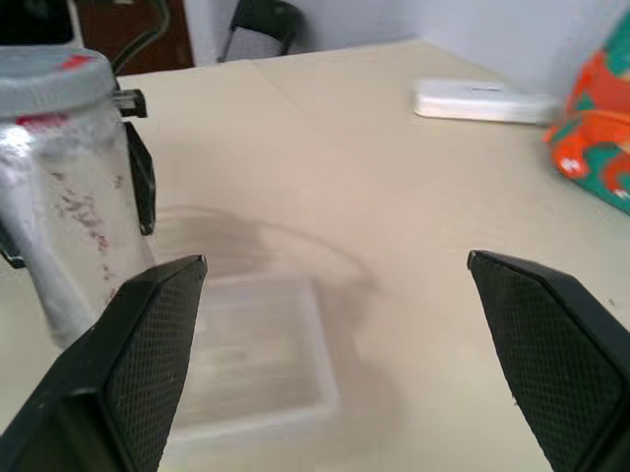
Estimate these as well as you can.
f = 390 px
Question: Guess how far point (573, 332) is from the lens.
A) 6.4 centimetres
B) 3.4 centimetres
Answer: A) 6.4 centimetres

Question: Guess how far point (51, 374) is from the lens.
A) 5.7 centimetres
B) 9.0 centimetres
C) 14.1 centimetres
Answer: A) 5.7 centimetres

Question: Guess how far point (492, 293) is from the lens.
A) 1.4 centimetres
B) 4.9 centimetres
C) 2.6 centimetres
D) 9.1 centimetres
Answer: D) 9.1 centimetres

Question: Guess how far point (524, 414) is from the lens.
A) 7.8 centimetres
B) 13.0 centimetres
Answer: A) 7.8 centimetres

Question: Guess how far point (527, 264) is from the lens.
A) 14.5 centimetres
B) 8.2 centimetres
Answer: B) 8.2 centimetres

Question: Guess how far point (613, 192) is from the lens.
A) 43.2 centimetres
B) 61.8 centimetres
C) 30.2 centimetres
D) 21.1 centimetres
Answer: A) 43.2 centimetres

